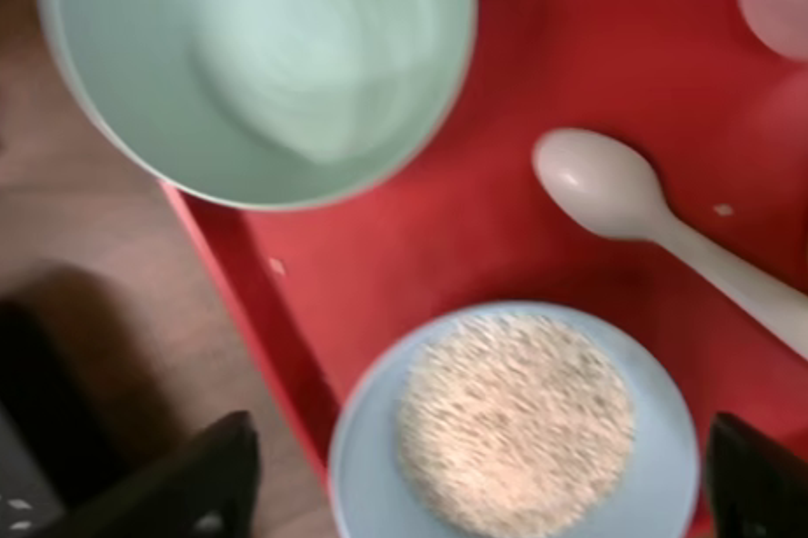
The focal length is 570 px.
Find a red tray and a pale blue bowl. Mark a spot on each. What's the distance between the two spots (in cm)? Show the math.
Red tray: at (619, 53), depth ≈ 21.1 cm
Pale blue bowl: at (638, 521), depth ≈ 20.4 cm
Difference across the image ≈ 17.1 cm
Depth difference = 21.1 − 20.4 = 0.7 cm
Straight-line distance = √(difference across the image² + depth difference²) = √(17.1² + 0.7²) = 17.1 cm
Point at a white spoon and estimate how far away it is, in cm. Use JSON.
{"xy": [596, 176], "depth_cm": 20.7}
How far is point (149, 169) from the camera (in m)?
0.16
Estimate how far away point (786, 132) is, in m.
0.22
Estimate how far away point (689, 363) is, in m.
0.23
